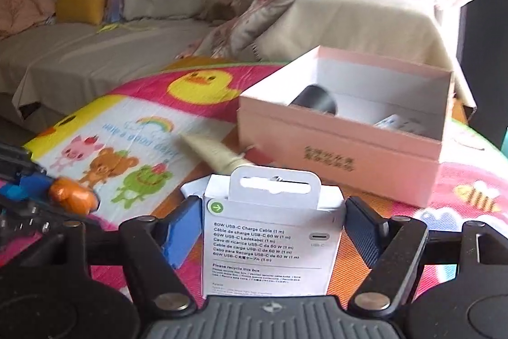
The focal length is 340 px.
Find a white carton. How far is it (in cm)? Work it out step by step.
Pixel: (273, 226)
Endpoints: (204, 231), (340, 234)
Size in the image = sqrt((340 - 204)**2 + (234 - 231)**2) = 136 px
Actual size ~ 5.7 cm
Distance = focal length * actual size / size in the image = 340 * 5.7 / 136 = 14.2 cm
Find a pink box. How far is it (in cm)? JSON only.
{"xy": [341, 148], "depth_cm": 29.3}
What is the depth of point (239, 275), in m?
0.137
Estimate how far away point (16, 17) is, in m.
1.519
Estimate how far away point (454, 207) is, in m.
0.271
